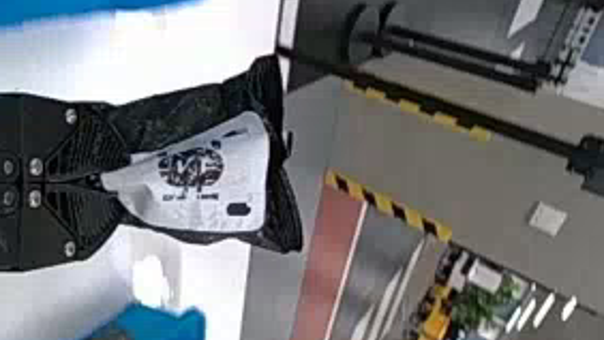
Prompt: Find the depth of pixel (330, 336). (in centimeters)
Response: 474.4 centimeters

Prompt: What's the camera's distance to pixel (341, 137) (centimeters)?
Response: 266.8 centimeters

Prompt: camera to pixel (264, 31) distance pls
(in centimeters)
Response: 49.2 centimeters

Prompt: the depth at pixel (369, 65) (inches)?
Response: 102.4 inches

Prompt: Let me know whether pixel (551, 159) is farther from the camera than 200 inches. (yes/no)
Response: no

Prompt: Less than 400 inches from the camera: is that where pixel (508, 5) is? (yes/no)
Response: yes

